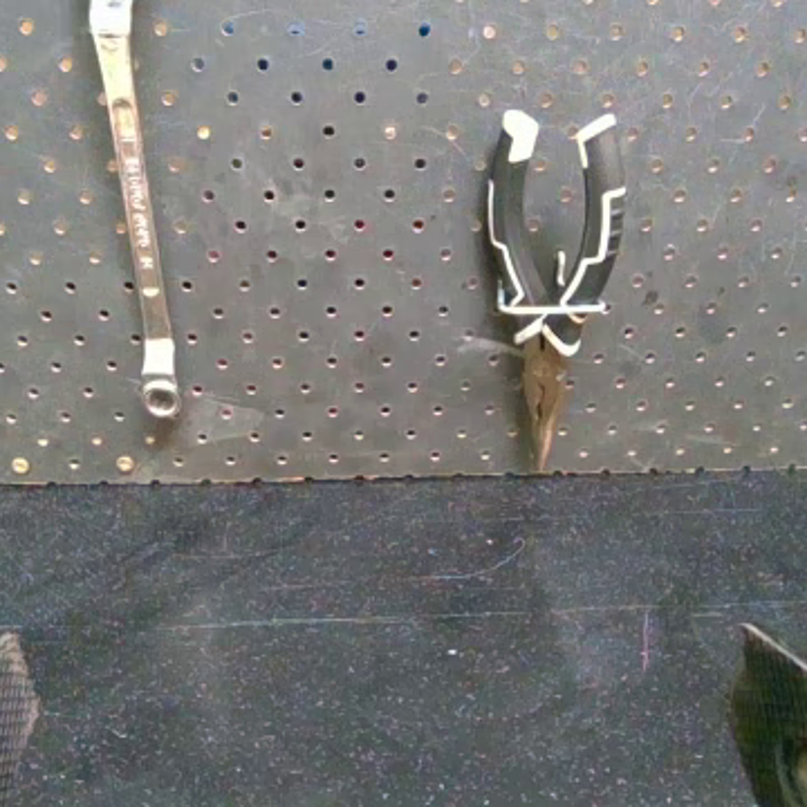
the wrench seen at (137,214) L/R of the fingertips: left
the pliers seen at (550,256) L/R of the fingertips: right
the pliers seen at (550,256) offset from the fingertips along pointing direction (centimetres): 26
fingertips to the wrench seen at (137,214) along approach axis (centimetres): 24
